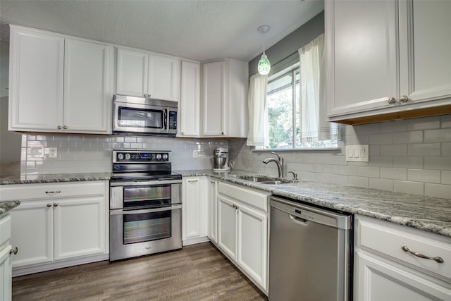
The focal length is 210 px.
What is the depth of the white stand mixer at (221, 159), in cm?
302.7
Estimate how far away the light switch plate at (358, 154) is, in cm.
159.1
